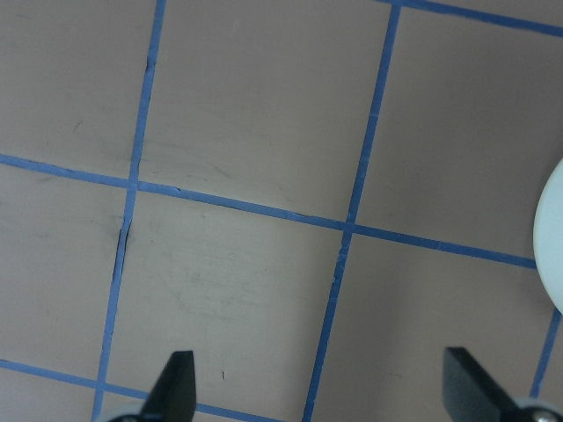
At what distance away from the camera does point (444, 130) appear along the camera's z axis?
0.422 metres

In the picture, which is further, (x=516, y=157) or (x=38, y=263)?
(x=38, y=263)

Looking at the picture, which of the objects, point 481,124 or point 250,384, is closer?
point 481,124

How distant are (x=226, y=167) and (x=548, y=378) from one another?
1.378 feet

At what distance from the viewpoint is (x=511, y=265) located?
17.01 inches

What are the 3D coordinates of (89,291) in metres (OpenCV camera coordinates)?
(-0.220, 0.091, 0.456)

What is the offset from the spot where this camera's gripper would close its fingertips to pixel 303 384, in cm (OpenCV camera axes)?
(0.8, 13.7, 29.5)

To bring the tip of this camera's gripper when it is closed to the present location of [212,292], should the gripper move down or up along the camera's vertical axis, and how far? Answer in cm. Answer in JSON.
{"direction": "down", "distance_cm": 3.2}

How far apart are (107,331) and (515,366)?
45.4 cm

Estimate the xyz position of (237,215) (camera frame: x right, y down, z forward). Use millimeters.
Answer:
(-52, 6, 440)

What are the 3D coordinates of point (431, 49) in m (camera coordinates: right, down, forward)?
(0.149, -0.164, 0.414)

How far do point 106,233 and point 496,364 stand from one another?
45.2 centimetres

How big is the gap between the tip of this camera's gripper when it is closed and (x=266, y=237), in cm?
28.4

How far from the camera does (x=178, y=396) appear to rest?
124 millimetres

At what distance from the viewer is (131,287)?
17.84 inches

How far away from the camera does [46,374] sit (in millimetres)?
468

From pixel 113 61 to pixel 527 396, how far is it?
577mm

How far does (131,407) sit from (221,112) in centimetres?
35.1

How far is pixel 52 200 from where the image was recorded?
17.61 inches

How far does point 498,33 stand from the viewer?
0.410 metres

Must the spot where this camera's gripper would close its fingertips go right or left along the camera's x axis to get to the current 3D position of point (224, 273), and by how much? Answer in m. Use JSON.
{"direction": "left", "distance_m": 0.078}

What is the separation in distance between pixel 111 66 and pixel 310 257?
293mm

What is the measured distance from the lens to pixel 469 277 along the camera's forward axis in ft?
1.429

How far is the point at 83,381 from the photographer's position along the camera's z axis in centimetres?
46.7
